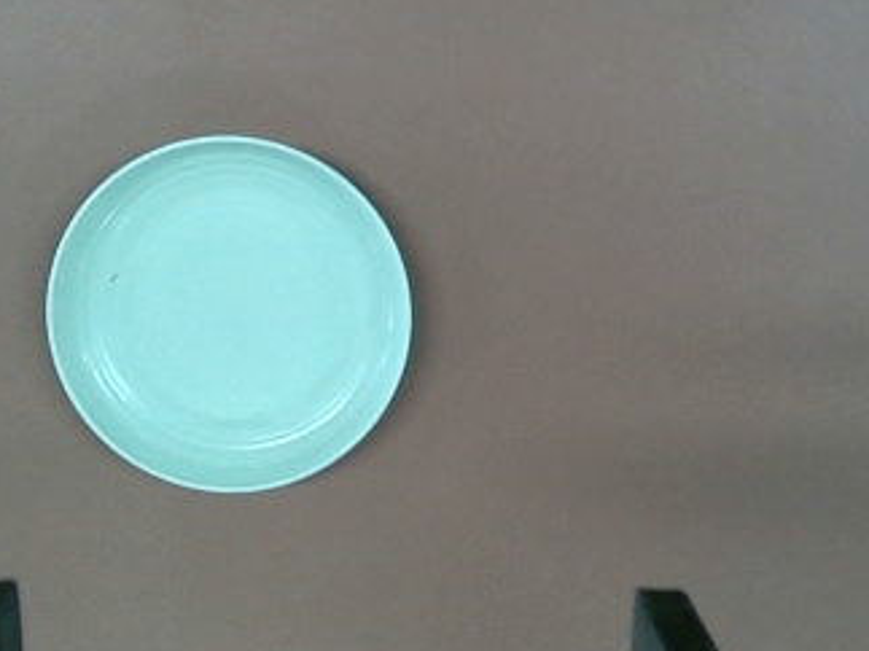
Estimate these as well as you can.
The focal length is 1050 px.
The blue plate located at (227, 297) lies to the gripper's left.
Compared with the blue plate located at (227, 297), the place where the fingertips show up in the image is lower.
